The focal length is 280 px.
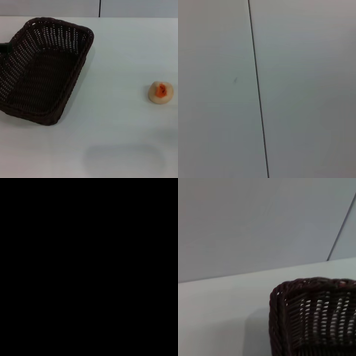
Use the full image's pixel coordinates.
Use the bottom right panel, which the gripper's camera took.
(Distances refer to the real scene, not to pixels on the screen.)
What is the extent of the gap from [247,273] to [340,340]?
18.3cm

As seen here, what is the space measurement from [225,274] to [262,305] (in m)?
0.086

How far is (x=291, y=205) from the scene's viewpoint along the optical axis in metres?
0.420

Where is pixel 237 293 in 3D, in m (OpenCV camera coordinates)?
(-0.046, 0.042, 0.446)

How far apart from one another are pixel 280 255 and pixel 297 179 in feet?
0.454

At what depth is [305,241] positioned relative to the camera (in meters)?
0.489

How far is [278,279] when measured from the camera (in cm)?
48.9

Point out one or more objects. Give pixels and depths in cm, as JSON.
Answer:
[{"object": "basket", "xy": [333, 328], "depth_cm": 39.7}]

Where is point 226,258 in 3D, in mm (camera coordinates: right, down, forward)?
(-65, -13, 446)

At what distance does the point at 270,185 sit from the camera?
0.383 metres

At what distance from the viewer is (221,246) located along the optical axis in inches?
16.73

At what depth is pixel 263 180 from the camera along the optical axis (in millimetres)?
373

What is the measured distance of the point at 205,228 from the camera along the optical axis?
391 mm

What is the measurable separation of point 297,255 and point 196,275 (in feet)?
0.592

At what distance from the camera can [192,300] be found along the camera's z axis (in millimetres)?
417
